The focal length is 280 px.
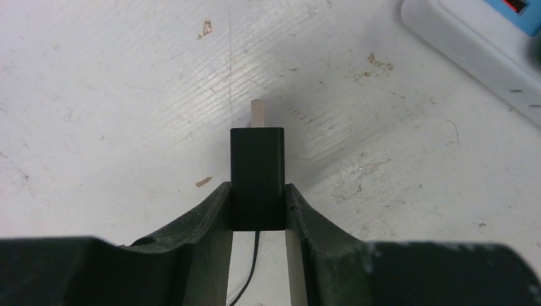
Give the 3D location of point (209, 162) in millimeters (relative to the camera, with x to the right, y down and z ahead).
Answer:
(-38, 4, 177)

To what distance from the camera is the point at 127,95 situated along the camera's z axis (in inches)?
6.55

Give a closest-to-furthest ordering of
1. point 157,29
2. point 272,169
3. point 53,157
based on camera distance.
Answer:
point 272,169 < point 157,29 < point 53,157

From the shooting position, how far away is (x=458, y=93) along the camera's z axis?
155mm

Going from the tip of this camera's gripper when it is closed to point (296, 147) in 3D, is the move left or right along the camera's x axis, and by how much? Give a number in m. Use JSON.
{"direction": "right", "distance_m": 0.022}

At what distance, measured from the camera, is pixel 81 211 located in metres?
0.194

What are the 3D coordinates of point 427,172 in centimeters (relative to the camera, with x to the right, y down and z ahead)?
(9.9, 1.0, 17.1)

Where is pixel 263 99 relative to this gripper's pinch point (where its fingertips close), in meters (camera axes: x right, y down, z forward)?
(0.002, -0.051, 0.013)

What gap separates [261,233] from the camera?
192 mm

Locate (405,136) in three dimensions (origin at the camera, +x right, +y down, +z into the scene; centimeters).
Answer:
(8.2, -1.2, 16.5)

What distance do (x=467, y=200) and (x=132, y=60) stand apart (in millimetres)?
224

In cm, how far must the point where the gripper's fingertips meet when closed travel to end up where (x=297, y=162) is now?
3.6

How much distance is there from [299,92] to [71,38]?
5.33 inches

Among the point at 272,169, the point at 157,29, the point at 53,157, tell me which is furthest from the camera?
the point at 53,157

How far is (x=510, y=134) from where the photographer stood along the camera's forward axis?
161mm

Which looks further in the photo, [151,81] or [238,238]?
[238,238]

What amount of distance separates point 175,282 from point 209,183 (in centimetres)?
12.8

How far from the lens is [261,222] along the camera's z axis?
12.5cm

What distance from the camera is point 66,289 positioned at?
3.1 centimetres

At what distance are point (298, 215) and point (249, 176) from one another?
40 millimetres

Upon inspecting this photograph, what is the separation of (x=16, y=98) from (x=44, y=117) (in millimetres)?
19

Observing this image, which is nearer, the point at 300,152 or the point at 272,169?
the point at 272,169

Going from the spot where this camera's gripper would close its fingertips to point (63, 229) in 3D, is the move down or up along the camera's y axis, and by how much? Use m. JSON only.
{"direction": "down", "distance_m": 0.037}

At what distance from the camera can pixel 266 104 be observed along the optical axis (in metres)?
0.163

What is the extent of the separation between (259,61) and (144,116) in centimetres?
7.9

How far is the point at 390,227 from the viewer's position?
185 mm
